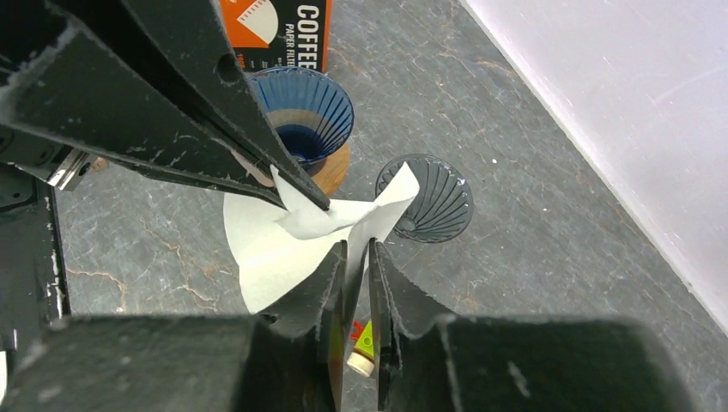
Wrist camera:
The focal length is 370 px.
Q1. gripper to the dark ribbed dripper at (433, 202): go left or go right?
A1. right

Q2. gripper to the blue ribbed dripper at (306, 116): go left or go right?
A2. left

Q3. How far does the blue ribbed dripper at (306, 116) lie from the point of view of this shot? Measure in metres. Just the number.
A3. 0.329

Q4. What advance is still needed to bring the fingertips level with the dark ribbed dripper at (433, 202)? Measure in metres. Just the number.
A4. 0.205

